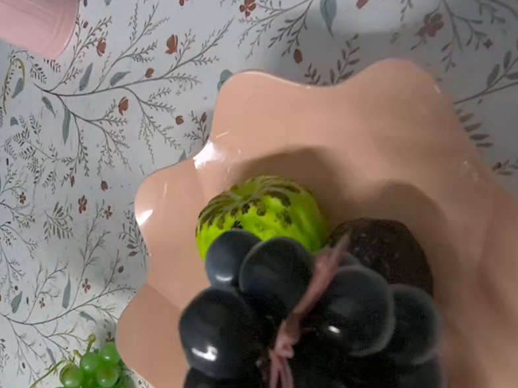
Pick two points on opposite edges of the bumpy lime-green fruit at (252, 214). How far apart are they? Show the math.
True span: about 6.6 cm
Edge pixels: (198, 218), (320, 211)
Span in the image = sqrt((320 - 198)^2 + (218 - 211)^2) = 122 px
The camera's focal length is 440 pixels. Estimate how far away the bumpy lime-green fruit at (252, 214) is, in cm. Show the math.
Depth = focal length * true span / span in the image = 440 * 6.6 / 122 = 23.8 cm
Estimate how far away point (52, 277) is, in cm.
48.9
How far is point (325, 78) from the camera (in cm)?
28.9
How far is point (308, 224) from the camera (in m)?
0.23
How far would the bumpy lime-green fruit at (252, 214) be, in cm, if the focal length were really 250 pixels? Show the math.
Depth = focal length * true span / span in the image = 250 * 6.6 / 122 = 13.5 cm
